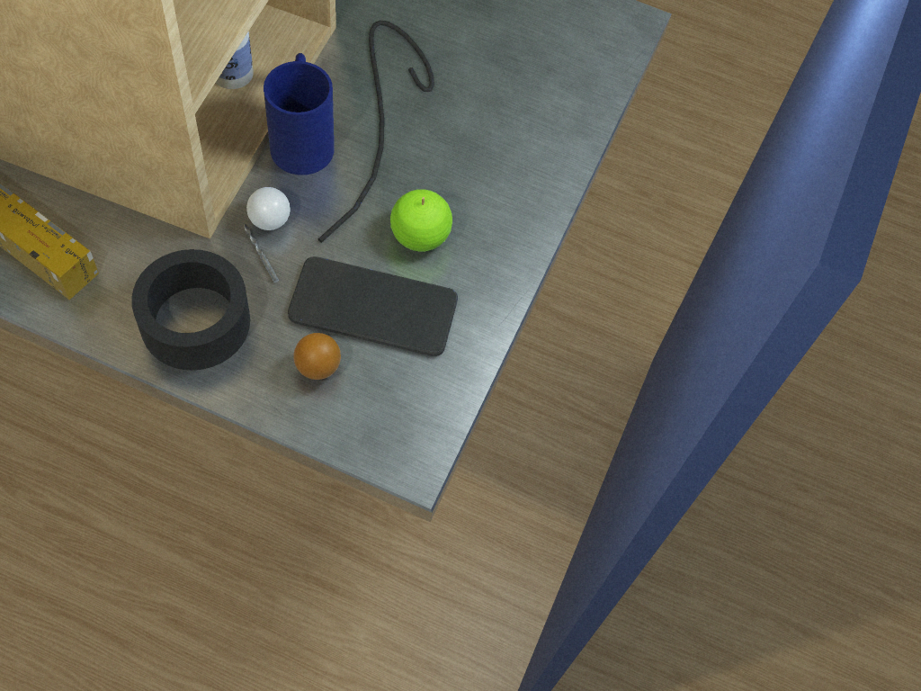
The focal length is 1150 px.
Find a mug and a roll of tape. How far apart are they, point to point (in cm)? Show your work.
Mug: at (304, 131), depth ≈ 113.8 cm
Roll of tape: at (182, 278), depth ≈ 110.7 cm
Gap in the image plane ≈ 18.6 cm
Depth gap = 113.8 - 110.7 = 3.1 cm
Total distance = √(gap in the image plane² + depth gap²) = √(18.6² + 3.1²) = 18.9 cm
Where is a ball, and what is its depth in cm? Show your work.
Pixel: (268, 208)
Edge pixels: (246, 208), (289, 208)
Apparent size = 289 - 246 = 43 px
Real size ≈ 4.1 cm
Distance = focal length × real size / apparent size = 1150 × 4.1 / 43 = 109.7 cm
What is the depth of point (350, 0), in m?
1.318
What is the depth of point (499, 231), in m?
1.188
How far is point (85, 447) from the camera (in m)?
1.855
